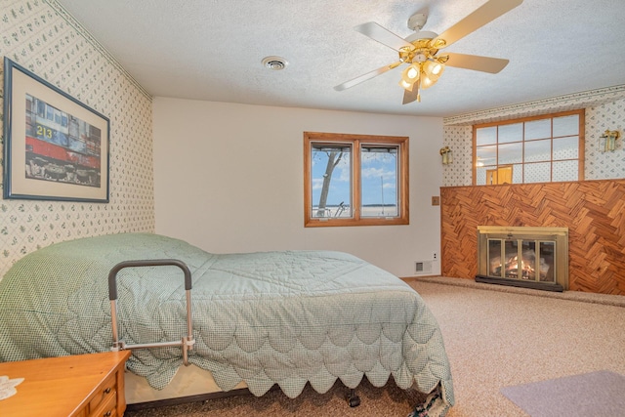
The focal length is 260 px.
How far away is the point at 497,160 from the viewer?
3.76m

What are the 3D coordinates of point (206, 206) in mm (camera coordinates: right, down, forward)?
(-1310, -24, 3188)

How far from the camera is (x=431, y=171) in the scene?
3.83m

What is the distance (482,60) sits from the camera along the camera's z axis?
1.65 metres

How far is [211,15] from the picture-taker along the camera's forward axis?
68.2 inches

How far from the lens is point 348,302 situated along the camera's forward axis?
1.31m

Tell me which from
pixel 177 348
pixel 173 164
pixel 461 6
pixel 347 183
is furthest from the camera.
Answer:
pixel 347 183

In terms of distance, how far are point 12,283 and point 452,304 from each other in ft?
11.4

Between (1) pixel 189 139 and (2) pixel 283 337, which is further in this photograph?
(1) pixel 189 139

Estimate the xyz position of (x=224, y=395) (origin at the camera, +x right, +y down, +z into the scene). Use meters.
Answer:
(-0.45, 0.94, 1.30)

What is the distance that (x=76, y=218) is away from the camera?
176 centimetres

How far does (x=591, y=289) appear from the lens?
3047mm

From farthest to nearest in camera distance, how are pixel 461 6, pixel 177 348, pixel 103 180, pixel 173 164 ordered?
pixel 173 164
pixel 103 180
pixel 461 6
pixel 177 348

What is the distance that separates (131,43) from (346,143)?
99.8 inches

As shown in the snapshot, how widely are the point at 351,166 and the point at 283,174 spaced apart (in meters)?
1.00

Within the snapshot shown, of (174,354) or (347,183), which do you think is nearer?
(174,354)

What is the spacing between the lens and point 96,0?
63.0 inches

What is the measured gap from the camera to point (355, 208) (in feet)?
11.9

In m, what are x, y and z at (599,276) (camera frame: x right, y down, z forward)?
(3.36, 0.80, 3.02)

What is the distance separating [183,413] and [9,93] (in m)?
1.86

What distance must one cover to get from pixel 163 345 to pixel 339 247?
8.60ft

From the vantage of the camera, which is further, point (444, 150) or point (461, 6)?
point (444, 150)

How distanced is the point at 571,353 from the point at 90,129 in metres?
3.92
